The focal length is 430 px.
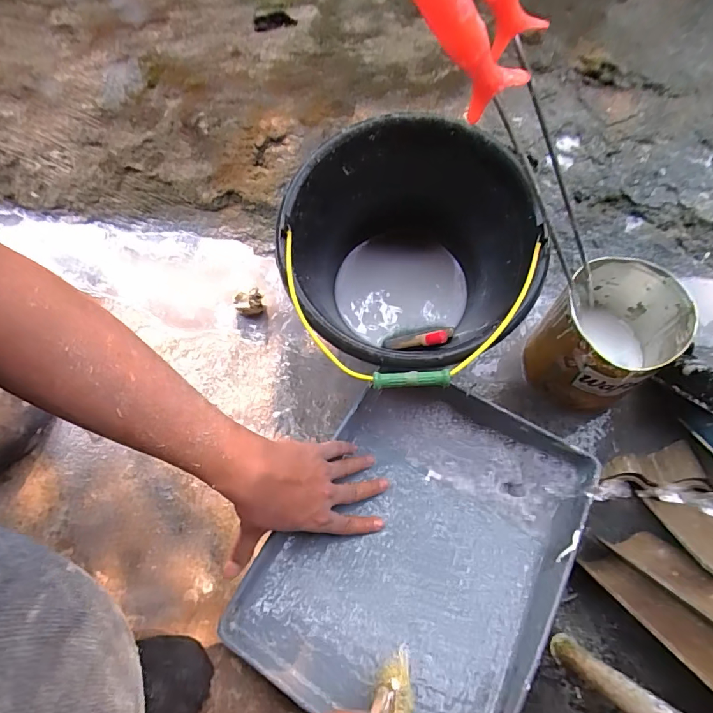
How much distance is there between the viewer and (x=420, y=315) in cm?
66.5

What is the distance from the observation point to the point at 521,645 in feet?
1.406

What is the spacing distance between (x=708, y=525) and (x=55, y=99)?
1.159 metres

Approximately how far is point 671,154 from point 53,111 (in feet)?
3.478

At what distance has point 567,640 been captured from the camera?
0.427 metres

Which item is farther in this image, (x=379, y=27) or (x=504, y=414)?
(x=379, y=27)

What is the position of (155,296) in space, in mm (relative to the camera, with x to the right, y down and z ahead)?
(-328, -98, 708)

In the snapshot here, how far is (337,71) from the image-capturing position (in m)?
0.760

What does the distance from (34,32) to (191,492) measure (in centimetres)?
95.7

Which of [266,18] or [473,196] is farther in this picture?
[266,18]

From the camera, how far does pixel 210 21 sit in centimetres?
83.4

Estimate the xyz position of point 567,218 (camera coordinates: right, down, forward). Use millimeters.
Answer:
(341, -223, 702)

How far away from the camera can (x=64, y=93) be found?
77.9 centimetres

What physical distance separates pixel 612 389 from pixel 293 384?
412mm

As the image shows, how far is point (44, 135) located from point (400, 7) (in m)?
0.696

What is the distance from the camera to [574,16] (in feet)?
2.842

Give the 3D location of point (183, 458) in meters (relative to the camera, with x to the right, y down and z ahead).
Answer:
(-0.139, 0.082, 0.349)

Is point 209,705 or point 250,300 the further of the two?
point 250,300

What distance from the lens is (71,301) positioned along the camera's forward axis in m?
0.302

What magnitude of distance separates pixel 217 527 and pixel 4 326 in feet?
1.129

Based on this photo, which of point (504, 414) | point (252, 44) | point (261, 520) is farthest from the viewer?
point (252, 44)

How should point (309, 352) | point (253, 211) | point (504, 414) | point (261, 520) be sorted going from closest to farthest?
1. point (261, 520)
2. point (504, 414)
3. point (309, 352)
4. point (253, 211)

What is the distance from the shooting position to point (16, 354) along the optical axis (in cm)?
28.2
